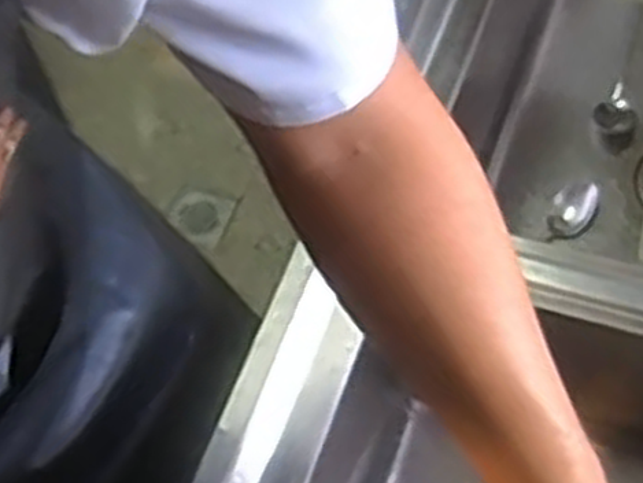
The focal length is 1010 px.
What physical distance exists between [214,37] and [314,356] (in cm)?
36.2

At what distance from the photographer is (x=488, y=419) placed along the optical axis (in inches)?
18.28

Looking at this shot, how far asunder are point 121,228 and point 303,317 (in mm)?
136

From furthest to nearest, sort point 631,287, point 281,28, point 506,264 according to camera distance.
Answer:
point 631,287
point 506,264
point 281,28

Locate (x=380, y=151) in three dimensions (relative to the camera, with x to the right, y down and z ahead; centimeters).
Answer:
(2.6, -3.8, 43.7)

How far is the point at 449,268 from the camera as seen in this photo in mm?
450

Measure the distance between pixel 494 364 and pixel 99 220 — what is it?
0.941 ft

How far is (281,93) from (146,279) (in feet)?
0.97

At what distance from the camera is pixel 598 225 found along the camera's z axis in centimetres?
99.3

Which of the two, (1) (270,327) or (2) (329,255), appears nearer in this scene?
(2) (329,255)

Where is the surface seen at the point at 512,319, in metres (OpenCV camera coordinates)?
(0.088, 0.036, 0.460)

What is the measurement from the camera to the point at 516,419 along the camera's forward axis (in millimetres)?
460

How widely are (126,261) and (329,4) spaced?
32.3 cm

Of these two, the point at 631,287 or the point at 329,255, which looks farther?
the point at 631,287

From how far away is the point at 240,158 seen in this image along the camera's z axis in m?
1.69

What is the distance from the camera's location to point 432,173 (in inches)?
17.37

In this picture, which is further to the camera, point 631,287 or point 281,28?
point 631,287

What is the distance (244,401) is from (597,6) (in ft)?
2.18

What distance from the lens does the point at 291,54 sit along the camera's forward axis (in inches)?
14.77

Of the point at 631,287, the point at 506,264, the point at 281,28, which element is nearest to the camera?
the point at 281,28

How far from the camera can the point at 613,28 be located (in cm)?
109.8

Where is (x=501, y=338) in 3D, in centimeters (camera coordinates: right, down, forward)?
(8.2, 4.4, 45.8)

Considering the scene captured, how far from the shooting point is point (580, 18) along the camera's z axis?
1123 mm
